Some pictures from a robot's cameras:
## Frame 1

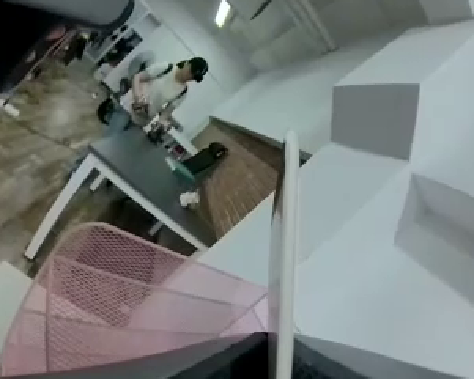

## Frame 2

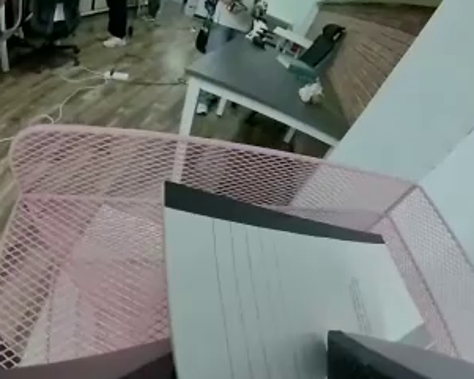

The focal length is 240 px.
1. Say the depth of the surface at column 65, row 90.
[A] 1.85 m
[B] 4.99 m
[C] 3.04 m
[A] 1.85 m
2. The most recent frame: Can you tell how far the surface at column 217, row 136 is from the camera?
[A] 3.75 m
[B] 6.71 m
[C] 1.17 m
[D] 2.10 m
[D] 2.10 m
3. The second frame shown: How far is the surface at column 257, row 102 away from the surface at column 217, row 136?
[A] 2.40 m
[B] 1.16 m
[B] 1.16 m
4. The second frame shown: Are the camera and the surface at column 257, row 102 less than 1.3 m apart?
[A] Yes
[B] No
[A] Yes
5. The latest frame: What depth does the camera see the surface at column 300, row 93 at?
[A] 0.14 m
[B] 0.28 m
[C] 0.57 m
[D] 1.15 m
[D] 1.15 m
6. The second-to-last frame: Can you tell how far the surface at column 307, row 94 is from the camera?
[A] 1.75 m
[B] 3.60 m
[A] 1.75 m
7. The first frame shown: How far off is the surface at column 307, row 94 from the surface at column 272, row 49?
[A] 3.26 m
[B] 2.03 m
[A] 3.26 m
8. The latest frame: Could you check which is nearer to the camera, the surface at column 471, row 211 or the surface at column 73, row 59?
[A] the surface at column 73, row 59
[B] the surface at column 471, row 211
[B] the surface at column 471, row 211
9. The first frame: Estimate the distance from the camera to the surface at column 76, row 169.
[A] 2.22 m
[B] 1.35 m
[A] 2.22 m
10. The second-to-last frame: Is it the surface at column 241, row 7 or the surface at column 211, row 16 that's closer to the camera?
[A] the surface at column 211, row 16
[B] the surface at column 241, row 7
[B] the surface at column 241, row 7
